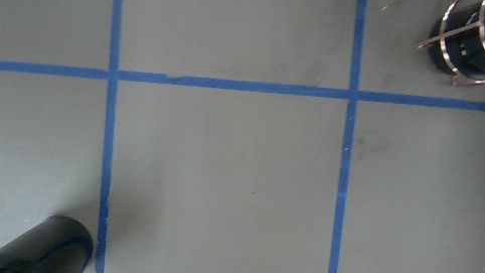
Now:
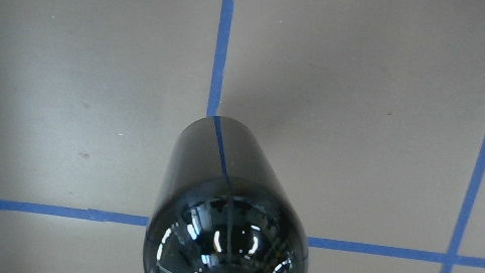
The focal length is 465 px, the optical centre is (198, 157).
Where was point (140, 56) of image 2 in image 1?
[40, 155]
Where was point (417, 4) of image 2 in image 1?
[261, 104]
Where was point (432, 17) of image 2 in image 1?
[274, 114]
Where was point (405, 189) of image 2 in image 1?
[275, 258]
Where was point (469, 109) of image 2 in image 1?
[317, 186]
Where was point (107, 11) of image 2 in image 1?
[12, 120]
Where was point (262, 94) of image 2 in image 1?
[144, 181]
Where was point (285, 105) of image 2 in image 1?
[164, 189]
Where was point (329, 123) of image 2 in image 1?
[203, 203]
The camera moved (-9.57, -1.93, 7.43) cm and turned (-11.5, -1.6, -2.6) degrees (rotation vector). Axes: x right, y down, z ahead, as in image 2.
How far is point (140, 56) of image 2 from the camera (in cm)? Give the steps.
Same point in image 1: (40, 155)
Lens distortion: small
With the camera's turn undone = (40, 155) rotated by (11.5, 1.6, 2.6) degrees = (53, 54)
Disparity in x = 53 - 140 = -87 px
Pixels from centre = 53 - 198 = -145 px
Depth = (focal length * move right - pixels from centre * move ahead) / disparity = (465 * (-9.57) - (-145) * 7.43) / (-87) = (-4450.05 - (-1077.35)) / (-87) = -3372.7 / (-87) = 38.8 cm
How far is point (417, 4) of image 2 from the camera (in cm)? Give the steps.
Same point in image 1: (261, 104)
Lens distortion: small
With the camera's turn undone = (261, 104) rotated by (11.5, 1.6, 2.6) degrees = (282, 9)
Disparity in x = 282 - 417 = -135 px
Pixels from centre = 282 - 198 = 84 px
Depth = (focal length * move right - pixels from centre * move ahead) / disparity = (465 * (-9.57) - 84 * 7.43) / (-135) = (-4450.05 - 624.12) / (-135) = -5074.17 / (-135) = 37.6 cm
